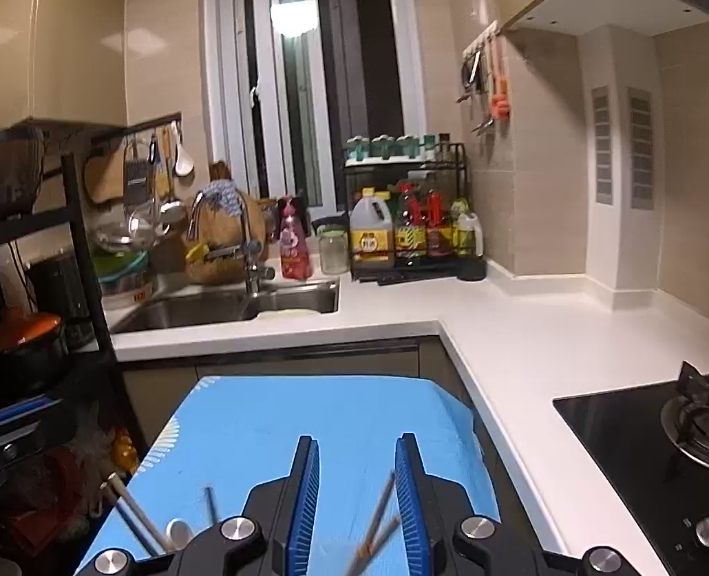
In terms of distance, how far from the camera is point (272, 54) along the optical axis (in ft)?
4.635

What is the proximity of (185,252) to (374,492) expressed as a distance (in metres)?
1.202

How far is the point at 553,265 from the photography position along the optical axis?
1.032 metres

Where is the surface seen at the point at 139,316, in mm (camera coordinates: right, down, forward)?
(-714, 75, 1277)

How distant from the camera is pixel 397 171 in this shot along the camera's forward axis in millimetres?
1345

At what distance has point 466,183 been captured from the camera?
1.350 metres

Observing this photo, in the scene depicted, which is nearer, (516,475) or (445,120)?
(516,475)

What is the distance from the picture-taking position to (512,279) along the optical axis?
1.048 meters

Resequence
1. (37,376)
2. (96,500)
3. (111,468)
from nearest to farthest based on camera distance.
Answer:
(37,376)
(96,500)
(111,468)

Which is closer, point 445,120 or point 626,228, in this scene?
point 626,228

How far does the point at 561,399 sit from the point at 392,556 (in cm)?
34.9

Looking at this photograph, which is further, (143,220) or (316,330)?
(143,220)

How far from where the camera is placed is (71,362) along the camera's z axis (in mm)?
861

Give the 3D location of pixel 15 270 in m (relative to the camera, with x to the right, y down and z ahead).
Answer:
(-0.942, -0.090, 0.902)

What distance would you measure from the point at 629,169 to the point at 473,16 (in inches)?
25.66

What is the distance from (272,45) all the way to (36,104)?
896 millimetres

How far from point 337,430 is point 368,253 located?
759mm

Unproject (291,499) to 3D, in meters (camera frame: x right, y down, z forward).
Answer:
(-0.014, 0.046, 0.084)

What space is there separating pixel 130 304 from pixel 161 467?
0.908 metres

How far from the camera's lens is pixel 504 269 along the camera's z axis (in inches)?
43.53

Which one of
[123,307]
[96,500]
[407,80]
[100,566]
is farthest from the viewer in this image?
[407,80]

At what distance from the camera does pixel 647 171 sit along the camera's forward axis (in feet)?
2.678

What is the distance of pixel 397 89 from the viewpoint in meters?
1.432
